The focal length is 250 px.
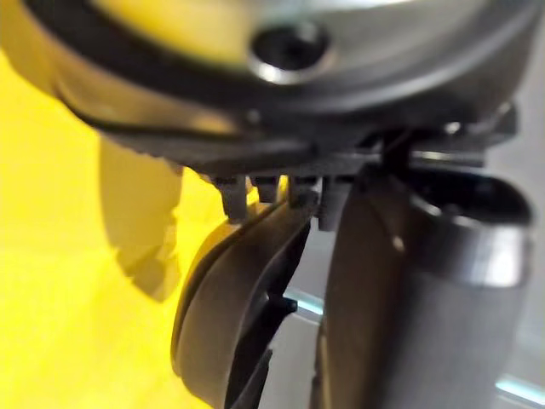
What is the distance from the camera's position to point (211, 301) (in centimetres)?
13.8

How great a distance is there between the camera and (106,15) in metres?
0.040

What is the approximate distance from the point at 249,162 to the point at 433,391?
60 mm

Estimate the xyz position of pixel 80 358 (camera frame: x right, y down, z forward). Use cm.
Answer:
(-7.4, 5.0, 9.3)

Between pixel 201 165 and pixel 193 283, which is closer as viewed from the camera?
pixel 201 165

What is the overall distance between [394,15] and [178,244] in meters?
0.115

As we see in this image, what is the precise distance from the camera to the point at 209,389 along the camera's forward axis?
0.470ft

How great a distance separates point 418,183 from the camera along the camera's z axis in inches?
1.88

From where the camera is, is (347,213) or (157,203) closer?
(347,213)

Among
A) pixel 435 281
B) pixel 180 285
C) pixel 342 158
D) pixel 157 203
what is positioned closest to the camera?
pixel 435 281

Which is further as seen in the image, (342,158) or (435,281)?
(342,158)

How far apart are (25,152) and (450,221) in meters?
0.092

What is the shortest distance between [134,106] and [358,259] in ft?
0.178

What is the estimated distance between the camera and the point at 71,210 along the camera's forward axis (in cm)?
7.6

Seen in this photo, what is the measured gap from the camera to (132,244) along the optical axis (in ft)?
0.332

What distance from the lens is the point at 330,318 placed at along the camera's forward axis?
0.067 metres

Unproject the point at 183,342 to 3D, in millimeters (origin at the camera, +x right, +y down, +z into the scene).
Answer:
(-55, 67, 142)

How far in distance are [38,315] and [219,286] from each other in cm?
7.4

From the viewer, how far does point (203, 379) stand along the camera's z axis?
0.143 m

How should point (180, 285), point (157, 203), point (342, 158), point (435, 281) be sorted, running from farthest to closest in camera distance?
1. point (180, 285)
2. point (157, 203)
3. point (342, 158)
4. point (435, 281)

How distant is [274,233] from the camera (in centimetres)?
15.5

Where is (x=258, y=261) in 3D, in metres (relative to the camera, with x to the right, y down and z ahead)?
(-0.014, 0.023, 0.145)
